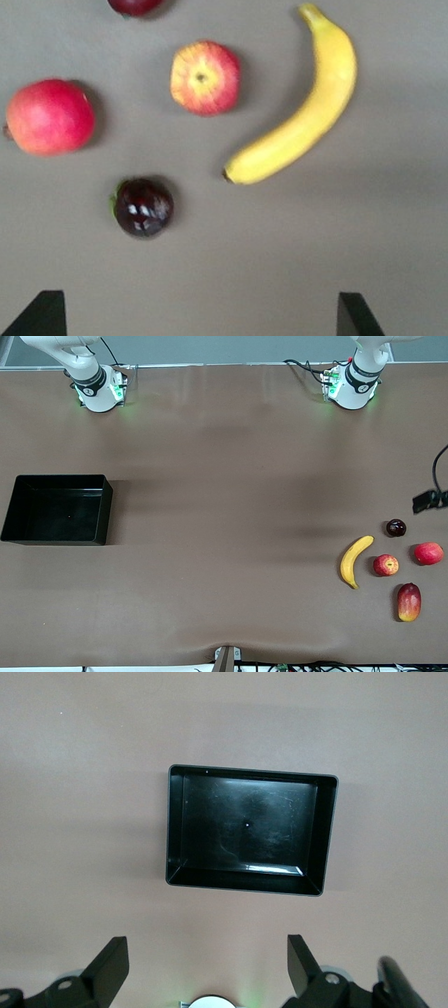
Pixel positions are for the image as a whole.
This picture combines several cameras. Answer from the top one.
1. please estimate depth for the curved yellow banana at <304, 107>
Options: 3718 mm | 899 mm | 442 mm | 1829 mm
442 mm
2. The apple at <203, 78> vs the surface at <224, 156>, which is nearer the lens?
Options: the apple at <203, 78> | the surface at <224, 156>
the apple at <203, 78>
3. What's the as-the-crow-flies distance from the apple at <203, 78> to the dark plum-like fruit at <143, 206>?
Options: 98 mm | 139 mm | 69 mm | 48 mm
139 mm
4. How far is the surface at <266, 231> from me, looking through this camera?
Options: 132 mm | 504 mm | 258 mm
504 mm
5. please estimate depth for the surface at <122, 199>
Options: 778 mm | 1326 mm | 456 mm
456 mm
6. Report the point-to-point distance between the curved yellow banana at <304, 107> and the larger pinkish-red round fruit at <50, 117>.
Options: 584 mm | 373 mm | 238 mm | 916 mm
238 mm
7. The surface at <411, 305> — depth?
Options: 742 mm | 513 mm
513 mm
